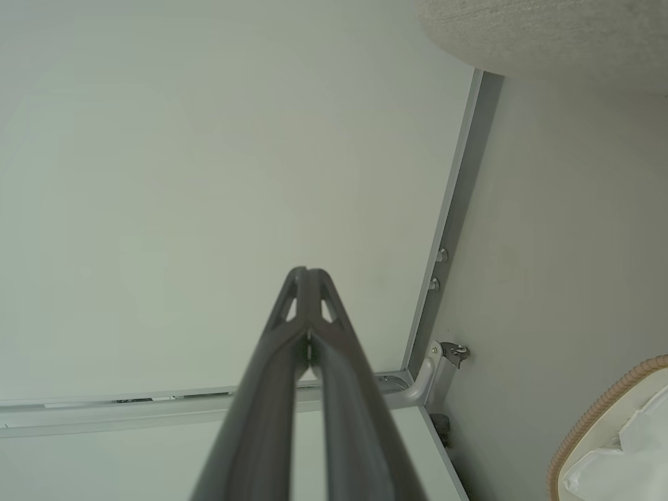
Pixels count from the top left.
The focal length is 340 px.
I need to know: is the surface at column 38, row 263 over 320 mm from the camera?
yes

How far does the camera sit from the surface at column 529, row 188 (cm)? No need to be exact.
Looks like 71 cm.

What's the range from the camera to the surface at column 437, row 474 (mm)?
I'd estimate 815 mm.

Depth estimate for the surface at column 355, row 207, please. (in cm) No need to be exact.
Roughly 81 cm.

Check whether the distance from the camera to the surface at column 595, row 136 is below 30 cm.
no

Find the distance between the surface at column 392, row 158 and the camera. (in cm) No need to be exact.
Approximately 77 cm.

